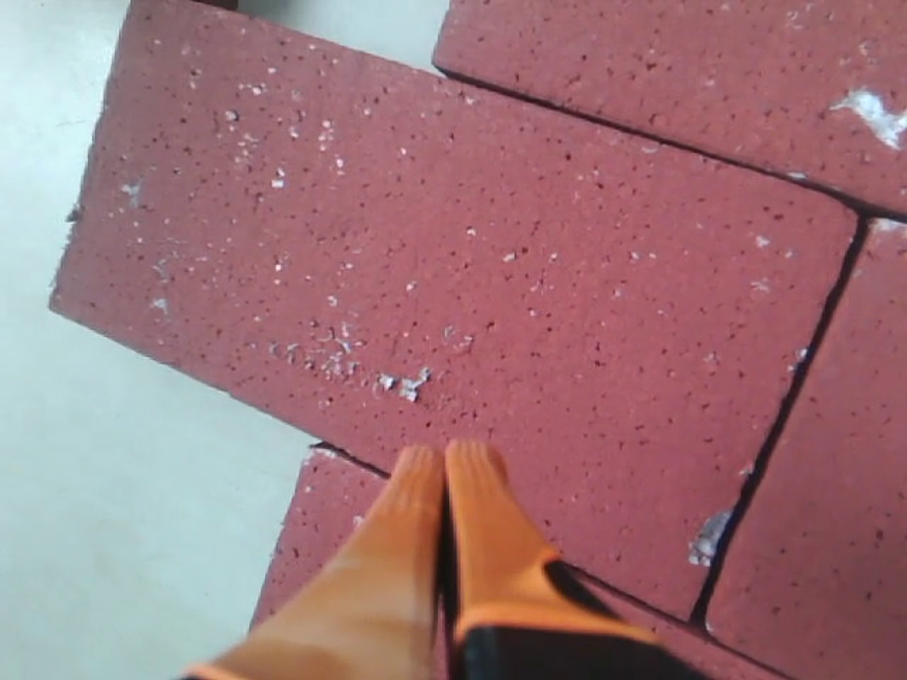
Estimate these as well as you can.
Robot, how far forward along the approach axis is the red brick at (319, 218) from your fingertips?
Approx. 117 millimeters.
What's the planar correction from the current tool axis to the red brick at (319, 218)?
40 millimeters left, 22 millimeters up.
